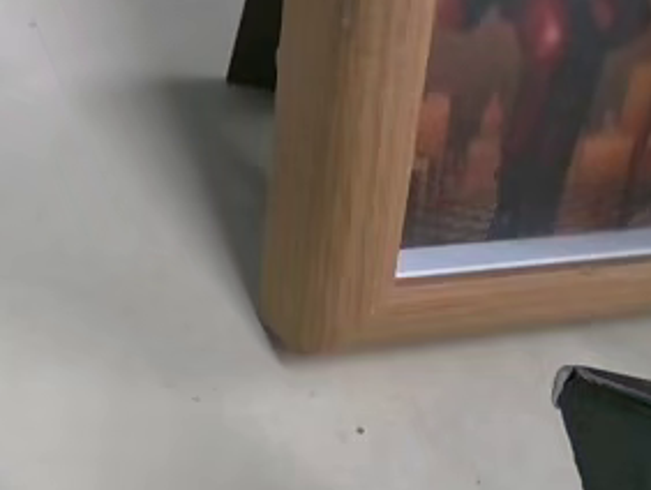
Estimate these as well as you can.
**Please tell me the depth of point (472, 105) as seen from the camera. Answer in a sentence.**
Point (472, 105) sits about 192 millimetres away.

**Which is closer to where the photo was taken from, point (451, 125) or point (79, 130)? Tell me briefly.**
Should be point (451, 125).

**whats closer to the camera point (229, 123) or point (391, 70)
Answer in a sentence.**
Point (391, 70) is closer to the camera.

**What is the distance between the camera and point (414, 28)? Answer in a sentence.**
It's roughly 166 millimetres from the lens.

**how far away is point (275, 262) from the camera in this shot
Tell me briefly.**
186 millimetres or so.

